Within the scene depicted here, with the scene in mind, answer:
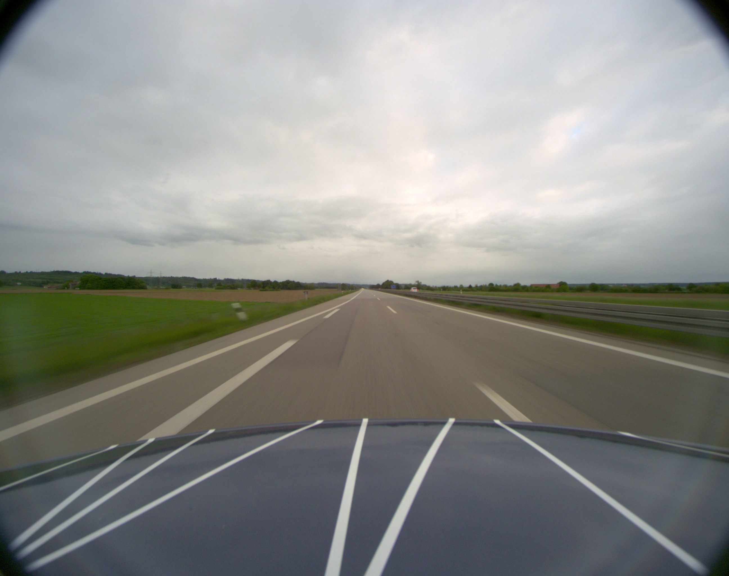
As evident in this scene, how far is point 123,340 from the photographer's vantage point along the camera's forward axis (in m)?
7.70

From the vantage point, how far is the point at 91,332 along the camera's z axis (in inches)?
669

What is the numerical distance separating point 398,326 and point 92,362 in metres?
8.98

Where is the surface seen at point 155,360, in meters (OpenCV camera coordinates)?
(-5.37, 1.77, 6.54)

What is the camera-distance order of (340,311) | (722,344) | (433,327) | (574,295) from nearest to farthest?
(722,344), (433,327), (340,311), (574,295)

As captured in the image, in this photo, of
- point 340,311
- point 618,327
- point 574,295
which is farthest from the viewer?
point 574,295

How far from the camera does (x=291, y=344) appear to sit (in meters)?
7.87

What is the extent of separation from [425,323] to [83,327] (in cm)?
2477

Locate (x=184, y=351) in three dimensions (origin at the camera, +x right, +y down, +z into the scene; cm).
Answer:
(-522, 175, 737)

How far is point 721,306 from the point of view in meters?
16.8

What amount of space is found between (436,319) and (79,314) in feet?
121

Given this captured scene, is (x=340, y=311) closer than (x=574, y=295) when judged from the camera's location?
Yes

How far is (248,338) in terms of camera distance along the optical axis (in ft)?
29.6

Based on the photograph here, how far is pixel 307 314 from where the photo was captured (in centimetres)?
1684

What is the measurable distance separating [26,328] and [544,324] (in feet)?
107

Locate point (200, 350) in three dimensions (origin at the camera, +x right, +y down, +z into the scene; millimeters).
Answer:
(-4865, 1735, 7522)

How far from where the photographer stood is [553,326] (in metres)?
9.81

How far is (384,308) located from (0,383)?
1710cm

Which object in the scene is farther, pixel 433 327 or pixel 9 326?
pixel 9 326

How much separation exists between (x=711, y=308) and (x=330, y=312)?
2566cm

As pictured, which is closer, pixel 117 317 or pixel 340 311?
pixel 340 311

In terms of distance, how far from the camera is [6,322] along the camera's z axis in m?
20.9

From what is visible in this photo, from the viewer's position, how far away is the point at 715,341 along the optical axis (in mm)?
5181
